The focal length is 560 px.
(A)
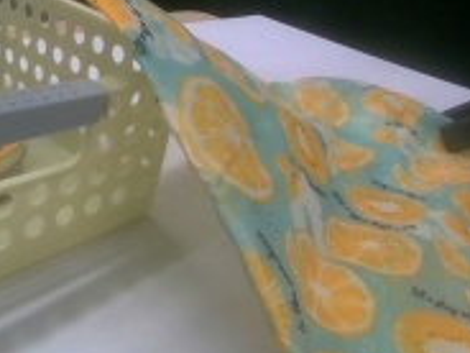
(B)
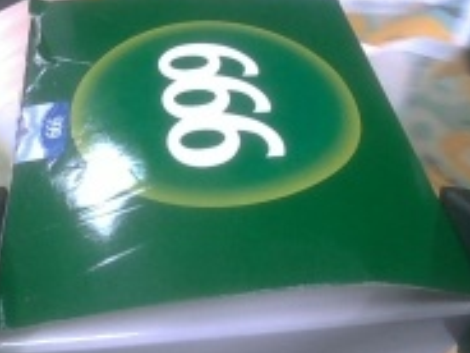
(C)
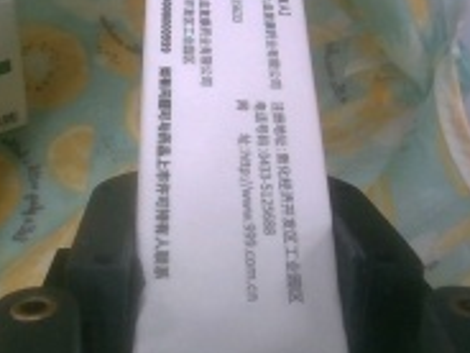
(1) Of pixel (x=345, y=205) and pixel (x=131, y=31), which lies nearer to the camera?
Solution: Pixel (x=345, y=205)
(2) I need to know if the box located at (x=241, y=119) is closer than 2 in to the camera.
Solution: No
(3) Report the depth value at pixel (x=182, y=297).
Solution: 2.7 in
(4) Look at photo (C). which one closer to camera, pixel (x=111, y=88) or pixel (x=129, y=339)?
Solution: Pixel (x=129, y=339)
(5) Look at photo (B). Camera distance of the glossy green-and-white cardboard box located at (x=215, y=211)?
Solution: 3.0 in
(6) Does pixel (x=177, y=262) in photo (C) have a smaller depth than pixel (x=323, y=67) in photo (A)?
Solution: Yes
